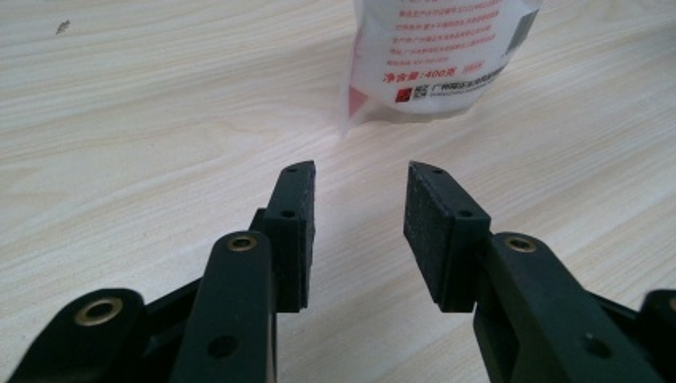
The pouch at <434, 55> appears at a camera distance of 6.3 in.
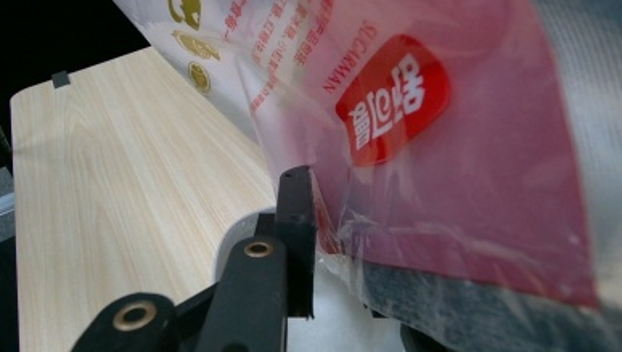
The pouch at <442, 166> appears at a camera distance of 2.5 in.
